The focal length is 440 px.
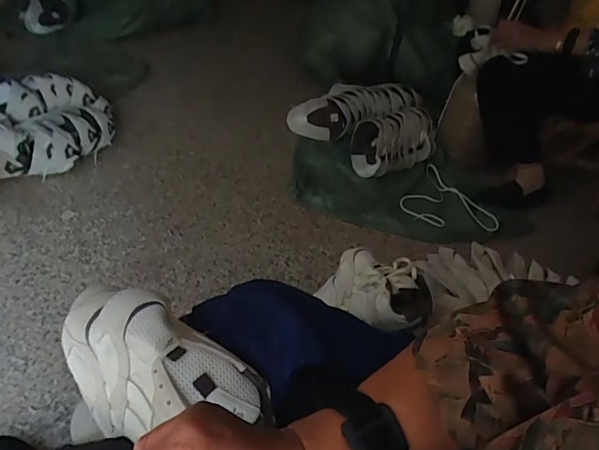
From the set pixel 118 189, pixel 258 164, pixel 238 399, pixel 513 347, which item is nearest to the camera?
pixel 513 347

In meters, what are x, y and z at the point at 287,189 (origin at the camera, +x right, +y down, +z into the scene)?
(-0.039, -0.110, 1.344)

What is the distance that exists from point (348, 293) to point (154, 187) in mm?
746

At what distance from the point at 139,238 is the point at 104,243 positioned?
8.6 centimetres

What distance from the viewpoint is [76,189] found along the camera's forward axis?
1276 millimetres

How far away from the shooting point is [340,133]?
1727mm

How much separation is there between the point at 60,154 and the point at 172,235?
0.448m

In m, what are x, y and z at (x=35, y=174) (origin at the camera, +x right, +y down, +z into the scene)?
(-0.777, -0.148, 1.270)

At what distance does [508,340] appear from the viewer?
29.0cm

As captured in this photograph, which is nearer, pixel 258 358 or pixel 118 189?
pixel 258 358

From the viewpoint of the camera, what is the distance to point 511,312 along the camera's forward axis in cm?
30.3

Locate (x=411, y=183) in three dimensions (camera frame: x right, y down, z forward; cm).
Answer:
(37.4, -14.1, 149.3)

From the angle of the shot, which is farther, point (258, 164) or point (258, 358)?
point (258, 164)

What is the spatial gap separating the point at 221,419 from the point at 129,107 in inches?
61.08

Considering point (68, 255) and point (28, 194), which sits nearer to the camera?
point (68, 255)

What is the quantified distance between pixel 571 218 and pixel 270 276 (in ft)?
3.177

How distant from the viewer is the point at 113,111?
154.8cm

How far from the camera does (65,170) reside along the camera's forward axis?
1.288 meters

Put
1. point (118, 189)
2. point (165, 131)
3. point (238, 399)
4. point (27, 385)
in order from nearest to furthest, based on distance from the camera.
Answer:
point (238, 399) → point (27, 385) → point (118, 189) → point (165, 131)

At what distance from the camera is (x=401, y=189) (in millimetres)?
1498

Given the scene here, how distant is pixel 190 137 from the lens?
62.13 inches

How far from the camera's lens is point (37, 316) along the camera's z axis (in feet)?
3.101

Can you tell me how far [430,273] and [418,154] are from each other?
0.669 meters
